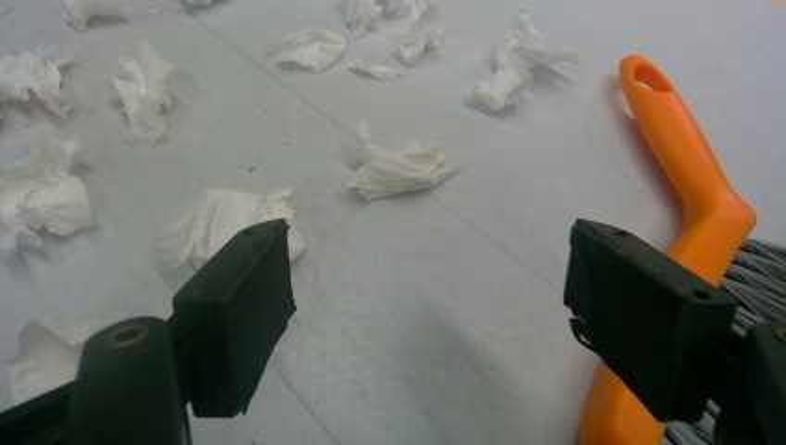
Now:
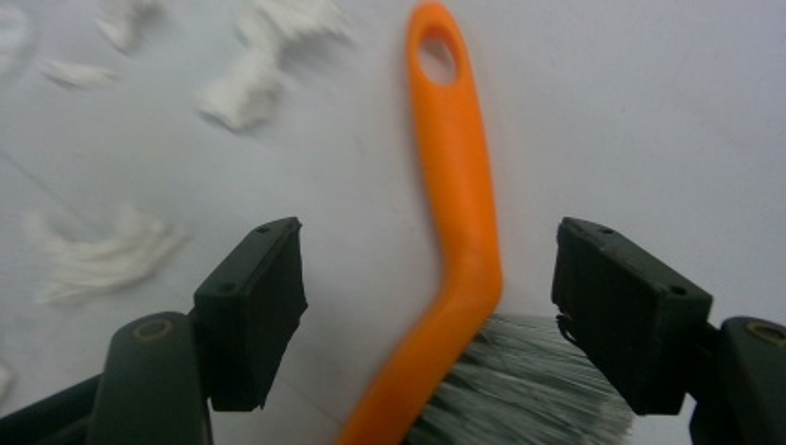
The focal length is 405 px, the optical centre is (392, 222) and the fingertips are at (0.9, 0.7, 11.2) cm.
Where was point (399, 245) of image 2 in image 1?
[634, 199]
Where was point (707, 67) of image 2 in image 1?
out of view
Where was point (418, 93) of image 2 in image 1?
[637, 100]
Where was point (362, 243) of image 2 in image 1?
[603, 195]
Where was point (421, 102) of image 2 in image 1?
[642, 105]
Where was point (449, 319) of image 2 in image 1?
[711, 239]
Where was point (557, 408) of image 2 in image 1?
out of view
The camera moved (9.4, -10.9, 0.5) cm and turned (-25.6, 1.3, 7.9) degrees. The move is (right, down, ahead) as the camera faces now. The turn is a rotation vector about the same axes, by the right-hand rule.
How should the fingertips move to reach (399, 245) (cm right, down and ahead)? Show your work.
Match in image 1: (634, 199)
Lens distortion: small
With the camera's turn undone = (634, 199) rotated by (25.6, -1.3, -7.9) degrees = (639, -39)
Disparity in y = -39 - 245 = -284 px
Pixels from centre = -39 - 222 = -261 px
Depth = (focal length × move down - pixels from centre × move ahead) / disparity = (405 × (-10.9) - (-261) × 0.5) / (-284) = (-4414.5 - (-130.5)) / (-284) = -4284 / (-284) = 15.1 cm
Right of the camera = (x - centre x) × depth / focal length = (399 - 392) × 15.1 / 405 = 0.3 cm
Down from the camera = (y - centre y) × depth / focal length = (245 - 222) × 15.1 / 405 = 0.9 cm
Offset = (right, down, depth) - fingertips = (0.3, 0.9, 15.1) - (0.9, 0.7, 11.2) = (-0.6, 0.2, 3.9) cm
If I closed now, would that point be between the fingertips? no
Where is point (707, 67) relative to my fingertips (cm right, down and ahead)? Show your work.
Match in image 1: out of view, so can't triangulate
Depth ≈ 16.3 cm
Right of the camera = (x - centre x) × depth / focal length = (707 - 392) × 16.3 / 405 = 12.7 cm
Down from the camera = (y - centre y) × depth / focal length = (67 - 222) × 16.3 / 405 = -6.2 cm
Offset = (right, down, depth) - fingertips = (12.7, -6.2, 16.3) - (0.9, 0.7, 11.2) = (11.8, -6.9, 5.1) cm
If I closed now, would that point be between the fingertips? no
